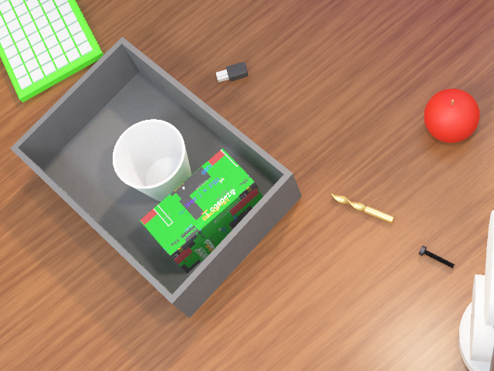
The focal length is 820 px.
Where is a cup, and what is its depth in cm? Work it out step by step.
Position in the image: (152, 158)
Endpoints: (127, 129), (177, 186)
Size in pixels = √((177 - 127)² + (186 - 129)²) = 76 px
True size ≈ 9.2 cm
Distance = focal length × true size / size in pixels = 820 × 9.2 / 76 = 99.3 cm
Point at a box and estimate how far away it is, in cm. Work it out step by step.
Position in the image: (202, 210)
Endpoints: (163, 247), (246, 173)
Size in pixels = √((246 - 163)² + (247 - 173)²) = 111 px
True size ≈ 12.7 cm
Distance = focal length × true size / size in pixels = 820 × 12.7 / 111 = 93.8 cm
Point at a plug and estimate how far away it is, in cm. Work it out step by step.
Position in the image: (233, 73)
Endpoints: (217, 77), (246, 68)
Size in pixels = √((246 - 217)² + (77 - 68)²) = 30 px
True size ≈ 4.1 cm
Distance = focal length × true size / size in pixels = 820 × 4.1 / 30 = 112.1 cm
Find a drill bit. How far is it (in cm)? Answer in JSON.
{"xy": [365, 209], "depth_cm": 96.8}
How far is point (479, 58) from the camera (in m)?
1.019
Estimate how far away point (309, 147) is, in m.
1.021
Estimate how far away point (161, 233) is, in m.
0.933
